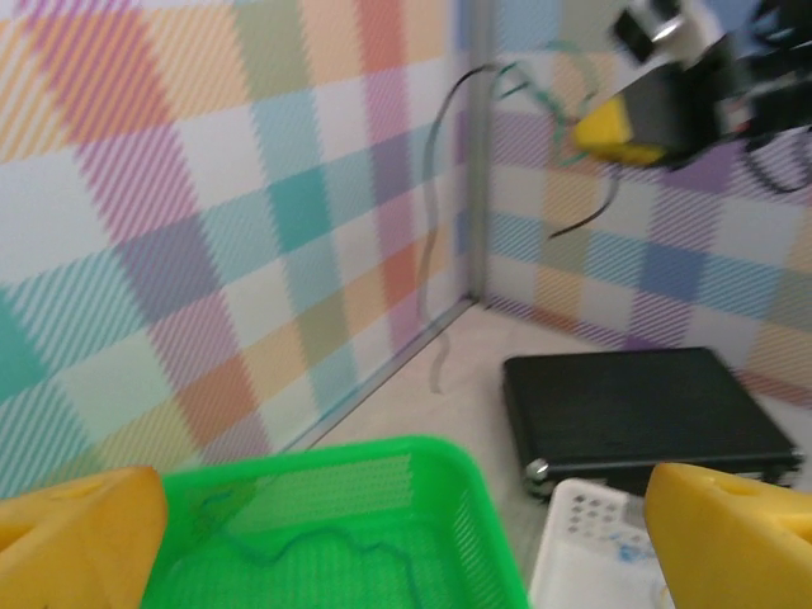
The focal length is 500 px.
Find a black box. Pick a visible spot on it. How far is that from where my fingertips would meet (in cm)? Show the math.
Where the fingertips would meet: pixel (403, 494), depth ≈ 9.3 cm
Black box: pixel (599, 418), depth ≈ 59.5 cm
Forward = object depth - fingertip depth = 59.5 - 9.3 = 50.2 cm
Right of the fingertips ≈ 24.0 cm
Down from the fingertips ≈ 9.9 cm
Distance = √(forward² + right² + down²) = √(50.2² + 24.0² + 9.9²) = 56.5 cm
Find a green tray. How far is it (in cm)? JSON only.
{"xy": [387, 523], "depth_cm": 56.1}
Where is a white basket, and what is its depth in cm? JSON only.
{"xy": [596, 563], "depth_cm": 50.9}
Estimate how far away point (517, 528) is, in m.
0.552
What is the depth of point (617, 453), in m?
0.549
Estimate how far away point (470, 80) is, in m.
0.792
